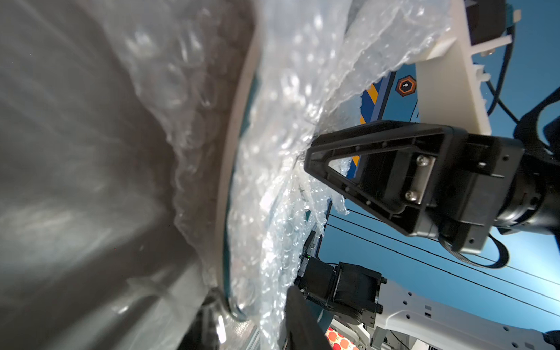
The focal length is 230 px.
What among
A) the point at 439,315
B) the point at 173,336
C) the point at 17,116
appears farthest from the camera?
the point at 439,315

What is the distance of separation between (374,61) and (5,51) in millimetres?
134

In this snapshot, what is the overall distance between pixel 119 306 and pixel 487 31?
0.228 meters

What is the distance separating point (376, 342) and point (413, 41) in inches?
40.12

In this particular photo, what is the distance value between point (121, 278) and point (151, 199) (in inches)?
0.96

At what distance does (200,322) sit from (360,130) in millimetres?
145

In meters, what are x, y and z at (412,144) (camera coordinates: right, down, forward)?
(0.079, -0.017, 0.146)

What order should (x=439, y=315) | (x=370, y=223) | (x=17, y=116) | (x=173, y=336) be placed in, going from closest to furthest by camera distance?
(x=17, y=116) < (x=173, y=336) < (x=439, y=315) < (x=370, y=223)

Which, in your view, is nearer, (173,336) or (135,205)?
(135,205)

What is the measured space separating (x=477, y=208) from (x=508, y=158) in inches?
1.11

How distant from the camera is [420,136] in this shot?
0.485ft

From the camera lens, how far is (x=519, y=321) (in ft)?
2.142

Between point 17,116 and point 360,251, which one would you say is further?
point 360,251

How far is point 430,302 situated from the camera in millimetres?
393

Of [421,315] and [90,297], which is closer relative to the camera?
[90,297]

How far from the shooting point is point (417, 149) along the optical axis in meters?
0.146

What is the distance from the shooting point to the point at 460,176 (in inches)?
5.62

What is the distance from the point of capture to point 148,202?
0.068m

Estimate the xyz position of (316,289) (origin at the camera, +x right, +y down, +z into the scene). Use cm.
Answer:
(6.4, 19.6, 43.2)

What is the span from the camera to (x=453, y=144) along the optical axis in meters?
0.142

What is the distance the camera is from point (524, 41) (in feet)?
1.666

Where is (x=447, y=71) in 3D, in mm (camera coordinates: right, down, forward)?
(108, -64, 160)

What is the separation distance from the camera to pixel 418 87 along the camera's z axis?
0.610ft
